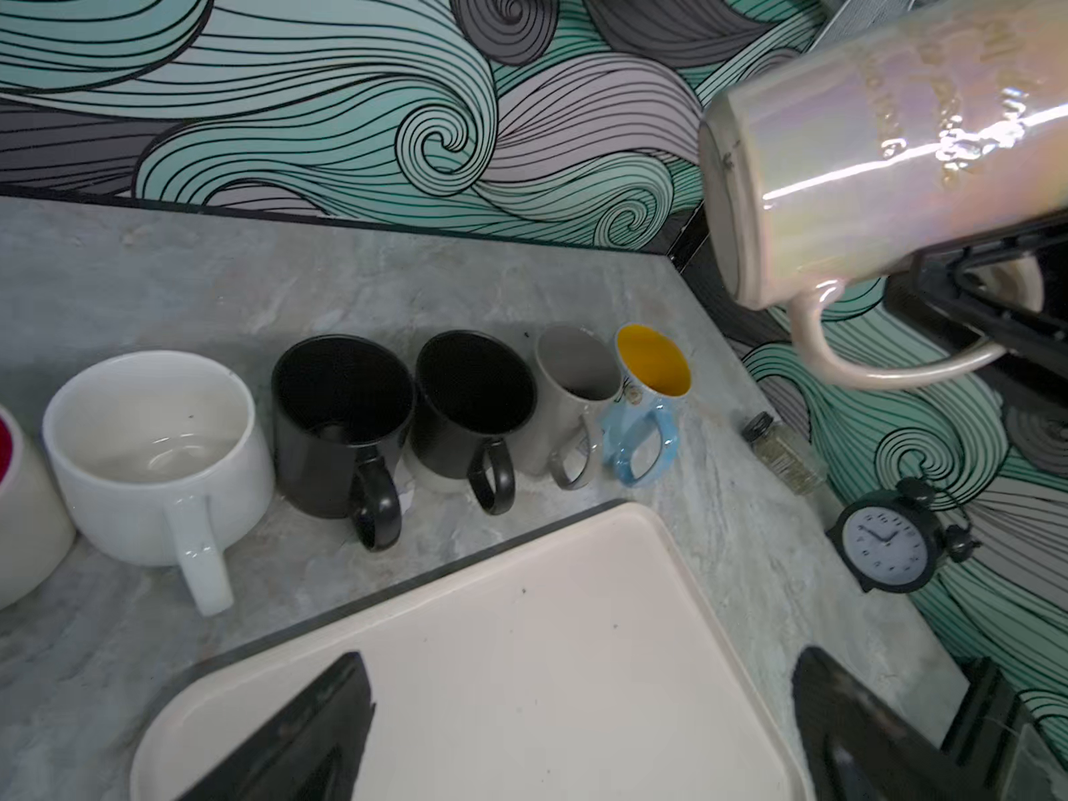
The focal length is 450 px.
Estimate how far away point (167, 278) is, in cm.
36.6
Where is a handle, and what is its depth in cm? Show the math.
Pixel: (199, 557)
Edges: (183, 497), (214, 613)
Apparent size = sqrt((214 - 183)^2 + (613 - 497)^2) = 120 px
True size ≈ 6.2 cm
Depth = focal length * true size / apparent size = 450 * 6.2 / 120 = 23.2 cm
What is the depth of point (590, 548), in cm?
40.2
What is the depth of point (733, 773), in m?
0.348
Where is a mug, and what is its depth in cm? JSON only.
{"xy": [155, 438], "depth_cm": 28.7}
